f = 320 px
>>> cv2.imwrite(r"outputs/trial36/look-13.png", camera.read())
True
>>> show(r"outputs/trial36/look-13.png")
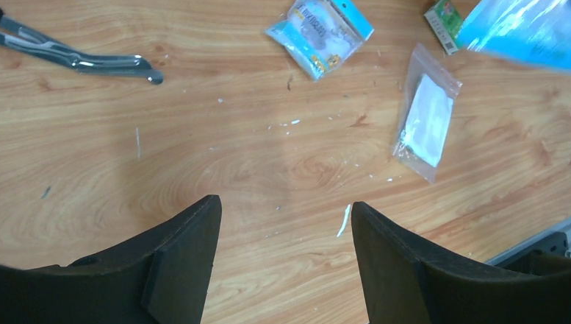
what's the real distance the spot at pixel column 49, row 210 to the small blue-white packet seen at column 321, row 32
9.9 in
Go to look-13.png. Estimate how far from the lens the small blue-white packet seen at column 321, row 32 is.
11.2 in
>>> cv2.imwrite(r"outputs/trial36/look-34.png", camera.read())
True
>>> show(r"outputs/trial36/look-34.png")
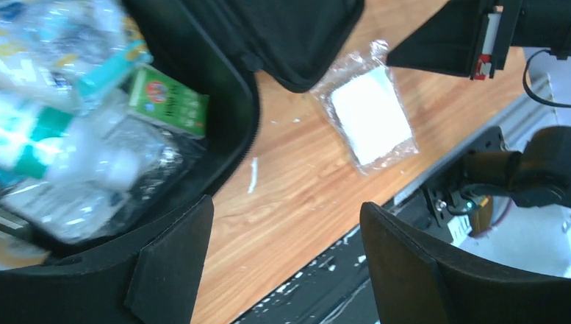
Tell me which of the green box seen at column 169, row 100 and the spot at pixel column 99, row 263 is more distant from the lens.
The green box seen at column 169, row 100
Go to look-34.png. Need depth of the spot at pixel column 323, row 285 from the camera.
13.3 in
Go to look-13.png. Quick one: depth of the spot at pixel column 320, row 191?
11.7 in
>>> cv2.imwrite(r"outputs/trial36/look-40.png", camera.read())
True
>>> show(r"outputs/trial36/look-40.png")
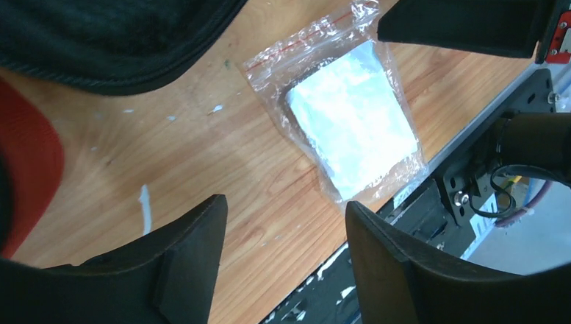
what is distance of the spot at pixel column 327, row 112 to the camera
8.0 in
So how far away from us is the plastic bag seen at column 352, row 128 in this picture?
8.4 in
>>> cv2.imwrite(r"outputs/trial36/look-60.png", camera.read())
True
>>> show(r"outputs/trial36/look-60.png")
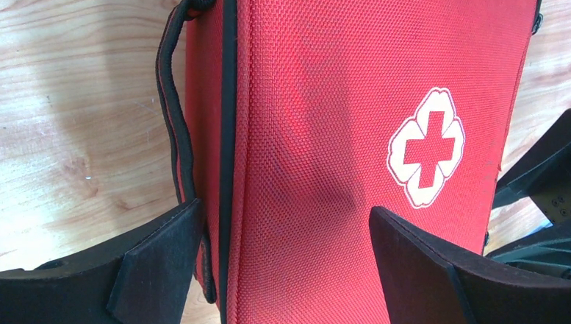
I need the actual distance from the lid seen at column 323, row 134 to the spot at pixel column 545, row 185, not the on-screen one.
10.4 in
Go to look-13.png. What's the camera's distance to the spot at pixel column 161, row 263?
3.2 in
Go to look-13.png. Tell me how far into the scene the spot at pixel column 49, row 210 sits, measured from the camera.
8.0 in
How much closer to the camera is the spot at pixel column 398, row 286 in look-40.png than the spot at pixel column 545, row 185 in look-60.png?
7.9 in
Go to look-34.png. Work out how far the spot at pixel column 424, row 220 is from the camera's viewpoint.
16.5 in
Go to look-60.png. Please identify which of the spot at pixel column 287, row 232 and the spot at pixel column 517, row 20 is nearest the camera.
The spot at pixel column 287, row 232
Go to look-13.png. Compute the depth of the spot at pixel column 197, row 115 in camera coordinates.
9.8 in
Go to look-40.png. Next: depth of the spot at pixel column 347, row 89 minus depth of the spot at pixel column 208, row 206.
3.1 in
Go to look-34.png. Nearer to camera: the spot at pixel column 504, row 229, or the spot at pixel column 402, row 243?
The spot at pixel column 402, row 243
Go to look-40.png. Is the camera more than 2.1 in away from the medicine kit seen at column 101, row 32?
Yep
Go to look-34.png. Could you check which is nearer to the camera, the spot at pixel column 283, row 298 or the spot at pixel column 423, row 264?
The spot at pixel column 423, row 264
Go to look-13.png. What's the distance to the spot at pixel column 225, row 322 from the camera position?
9.9 in
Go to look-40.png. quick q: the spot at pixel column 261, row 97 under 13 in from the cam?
Yep
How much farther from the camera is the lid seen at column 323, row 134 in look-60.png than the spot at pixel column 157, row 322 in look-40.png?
2.3 in
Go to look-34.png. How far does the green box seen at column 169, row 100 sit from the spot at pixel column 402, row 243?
7.4 in
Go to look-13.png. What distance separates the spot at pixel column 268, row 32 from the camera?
10.7 in
